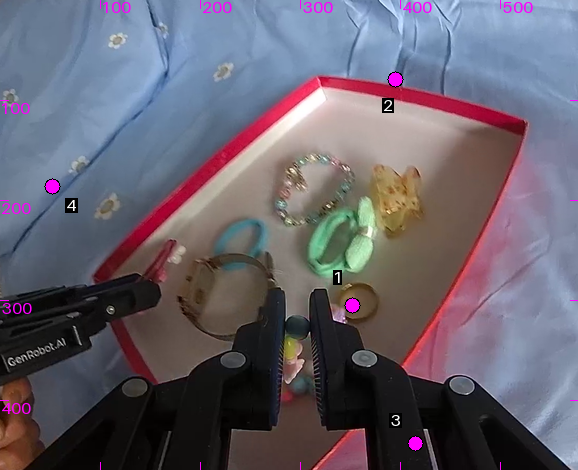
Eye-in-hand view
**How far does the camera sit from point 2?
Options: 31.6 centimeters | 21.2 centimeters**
31.6 centimeters

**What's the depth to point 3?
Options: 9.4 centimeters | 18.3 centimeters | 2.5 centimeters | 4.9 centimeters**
4.9 centimeters

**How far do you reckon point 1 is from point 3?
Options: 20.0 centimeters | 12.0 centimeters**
12.0 centimeters

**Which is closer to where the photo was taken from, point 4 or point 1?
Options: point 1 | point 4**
point 1

